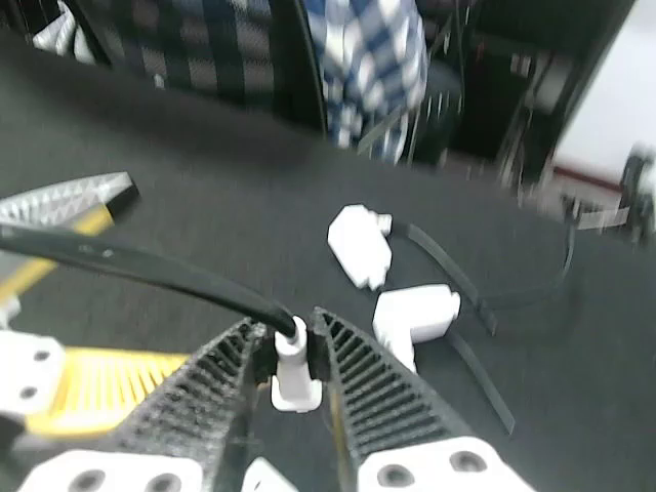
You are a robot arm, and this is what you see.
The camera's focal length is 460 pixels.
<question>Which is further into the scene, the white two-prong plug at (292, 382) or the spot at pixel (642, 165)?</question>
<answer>The spot at pixel (642, 165) is deeper.</answer>
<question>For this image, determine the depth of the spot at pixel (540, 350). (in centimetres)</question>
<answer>About 30.6 centimetres.</answer>
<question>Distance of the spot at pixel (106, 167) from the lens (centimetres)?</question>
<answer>Roughly 39.6 centimetres from the viewpoint.</answer>
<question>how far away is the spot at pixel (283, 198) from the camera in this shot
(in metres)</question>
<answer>Depth: 0.382 metres.</answer>
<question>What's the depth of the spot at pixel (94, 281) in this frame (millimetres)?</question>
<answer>322 millimetres or so.</answer>
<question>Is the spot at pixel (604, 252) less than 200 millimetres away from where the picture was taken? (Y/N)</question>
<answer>N</answer>
